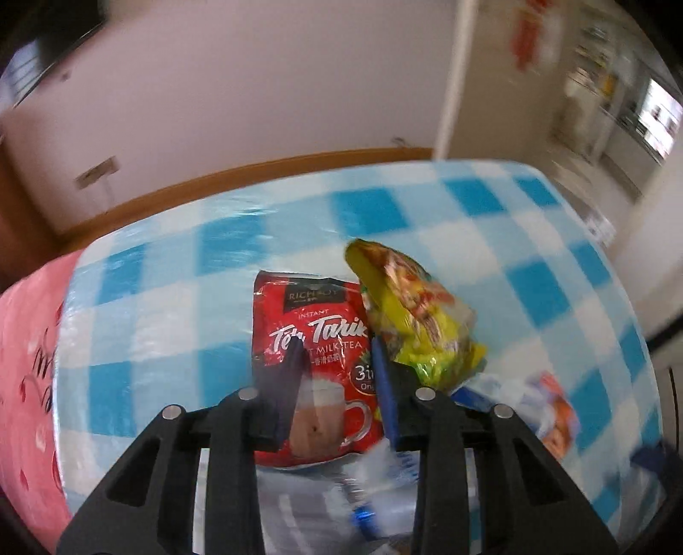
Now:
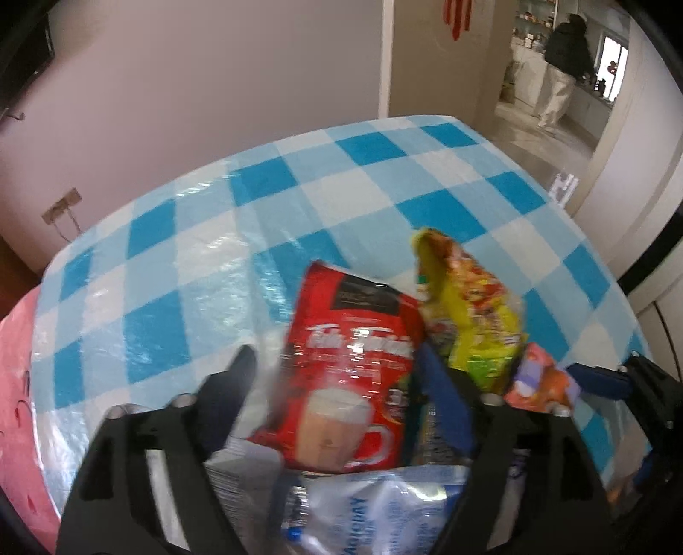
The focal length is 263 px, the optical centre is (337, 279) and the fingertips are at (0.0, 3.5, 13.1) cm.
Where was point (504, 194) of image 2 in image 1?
[581, 265]
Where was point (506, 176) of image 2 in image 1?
[582, 244]
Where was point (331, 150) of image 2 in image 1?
[438, 191]
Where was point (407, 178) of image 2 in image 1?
[510, 238]
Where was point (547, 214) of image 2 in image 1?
[612, 291]
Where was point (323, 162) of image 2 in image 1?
[433, 205]
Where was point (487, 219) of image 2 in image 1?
[570, 292]
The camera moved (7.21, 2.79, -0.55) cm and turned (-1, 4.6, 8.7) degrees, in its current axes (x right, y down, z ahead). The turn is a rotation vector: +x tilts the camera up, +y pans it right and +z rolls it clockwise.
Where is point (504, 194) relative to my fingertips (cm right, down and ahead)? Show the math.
In image 1: (581, 265)
Lens distortion: too large to triangulate
Depth ≈ 21.1 cm
Right of the camera ≈ 16.5 cm
Down from the camera ≈ -8.3 cm
Offset = (right, down, depth) - fingertips = (16.5, -8.3, 21.1) - (0.0, 3.5, 13.1) = (16.5, -11.8, 8.0) cm
Would closing now pinch that exact spot? no
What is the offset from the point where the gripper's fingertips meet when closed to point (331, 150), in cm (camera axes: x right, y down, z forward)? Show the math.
In image 1: (438, 191)
Lens distortion: too large to triangulate
Depth ≈ 24.4 cm
Right of the camera ≈ -0.6 cm
Down from the camera ≈ -13.1 cm
Offset = (right, down, depth) - fingertips = (-0.6, -13.1, 24.4) - (0.0, 3.5, 13.1) = (-0.6, -16.6, 11.3) cm
Would closing now pinch that exact spot? no
